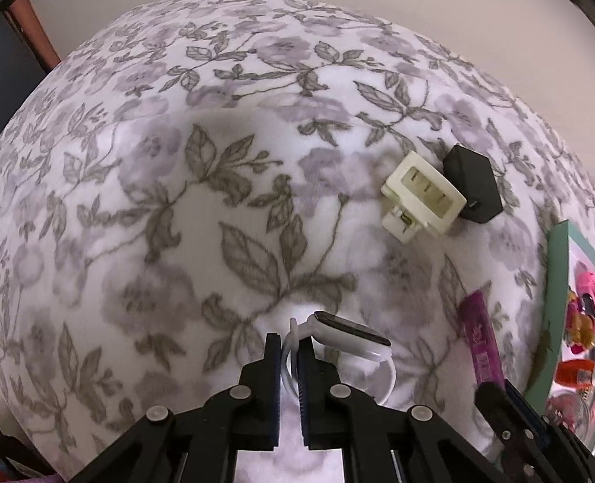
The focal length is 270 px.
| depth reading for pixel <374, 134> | 7.4 inches |
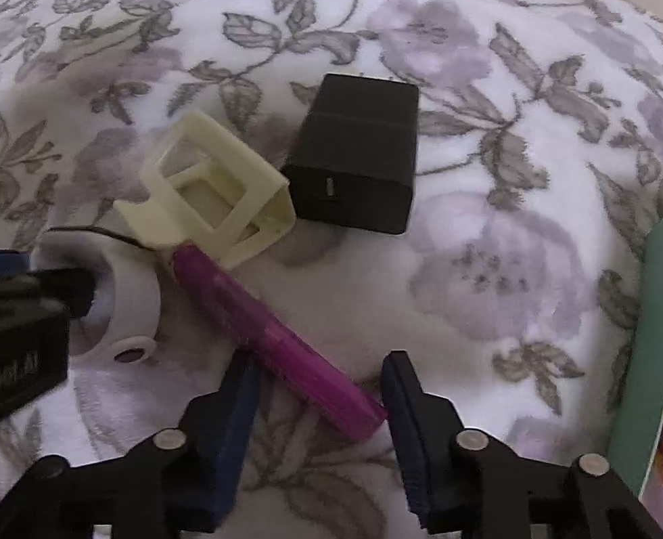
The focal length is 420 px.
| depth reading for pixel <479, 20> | 7.7 inches |
